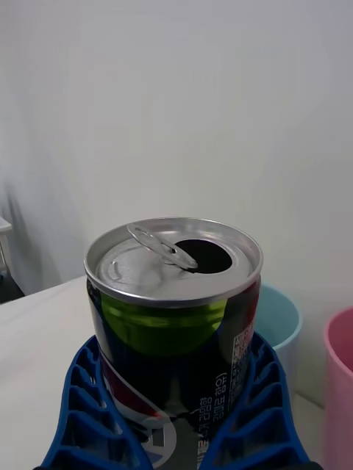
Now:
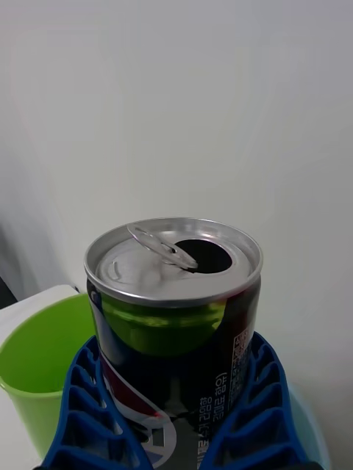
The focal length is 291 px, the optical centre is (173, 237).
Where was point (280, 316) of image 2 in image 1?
[280, 270]
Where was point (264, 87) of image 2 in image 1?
[274, 117]
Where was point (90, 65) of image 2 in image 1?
[148, 95]
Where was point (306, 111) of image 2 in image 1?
[298, 132]
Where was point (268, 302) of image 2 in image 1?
[272, 261]
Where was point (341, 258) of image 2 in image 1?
[319, 223]
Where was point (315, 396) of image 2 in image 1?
[304, 329]
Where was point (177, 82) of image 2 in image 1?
[216, 111]
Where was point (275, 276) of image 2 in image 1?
[277, 241]
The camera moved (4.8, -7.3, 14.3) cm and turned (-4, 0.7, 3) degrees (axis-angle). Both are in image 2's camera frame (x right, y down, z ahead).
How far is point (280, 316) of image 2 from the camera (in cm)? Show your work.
Same point in image 1: (280, 270)
Lens distortion: small
Corrected for the turn = (280, 270) rotated by (4, -0.7, -3) degrees = (277, 244)
Parallax in y = 244 - 316 = -72 px
Pixels from centre = 244 - 237 = 7 px
Depth = (focal length × move down - pixels from centre × move ahead) / parallax = (291 × (-7.3) - 7 × 14.3) / (-72) = (-2124.3 - 100.1) / (-72) = -2224.4 / (-72) = 30.9 cm
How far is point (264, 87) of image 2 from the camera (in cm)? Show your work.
Same point in image 1: (274, 117)
Lens distortion: small
Corrected for the turn = (274, 117) rotated by (4, -0.7, -3) degrees = (266, 88)
Parallax in x = 266 - 264 = 2 px, too small to triangulate
Depth by eye ≈ 24.0 cm
